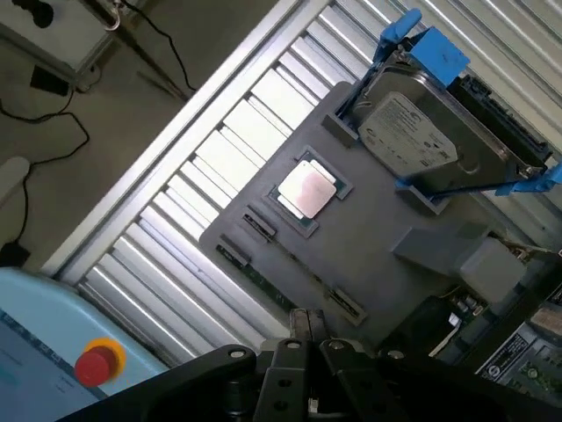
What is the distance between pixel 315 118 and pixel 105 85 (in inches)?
43.63

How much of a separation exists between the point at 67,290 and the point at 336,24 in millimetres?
348

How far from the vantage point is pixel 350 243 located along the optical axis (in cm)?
32.5

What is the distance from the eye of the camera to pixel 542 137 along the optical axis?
13.07 inches

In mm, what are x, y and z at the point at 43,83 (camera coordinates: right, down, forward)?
(-813, -452, 1172)

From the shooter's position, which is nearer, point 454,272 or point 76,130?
point 454,272

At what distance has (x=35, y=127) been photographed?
3.860ft

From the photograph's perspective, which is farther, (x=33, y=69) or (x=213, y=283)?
(x=33, y=69)

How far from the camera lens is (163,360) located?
33.6 centimetres

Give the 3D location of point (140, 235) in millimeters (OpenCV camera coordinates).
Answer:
(-136, 20, 334)

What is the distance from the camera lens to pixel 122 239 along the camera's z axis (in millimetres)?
333

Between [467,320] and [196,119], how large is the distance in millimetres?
290

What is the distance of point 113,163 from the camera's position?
116.9cm

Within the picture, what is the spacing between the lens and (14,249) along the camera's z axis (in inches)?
46.71

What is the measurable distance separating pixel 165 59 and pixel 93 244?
0.987 m

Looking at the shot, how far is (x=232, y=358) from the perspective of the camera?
0.099 meters

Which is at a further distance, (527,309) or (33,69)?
(33,69)
